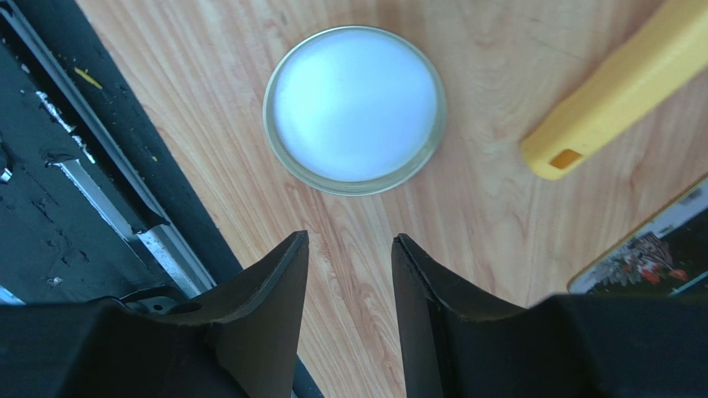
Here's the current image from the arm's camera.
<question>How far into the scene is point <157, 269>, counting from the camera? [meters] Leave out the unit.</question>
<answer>0.237</answer>
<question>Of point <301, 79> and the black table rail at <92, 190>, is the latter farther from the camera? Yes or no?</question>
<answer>Yes.</answer>
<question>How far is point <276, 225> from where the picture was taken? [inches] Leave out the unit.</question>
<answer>8.7</answer>
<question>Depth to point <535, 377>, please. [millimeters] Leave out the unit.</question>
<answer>38</answer>
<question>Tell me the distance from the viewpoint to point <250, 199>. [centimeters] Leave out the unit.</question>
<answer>20.8</answer>
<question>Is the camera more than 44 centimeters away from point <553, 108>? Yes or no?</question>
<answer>No.</answer>
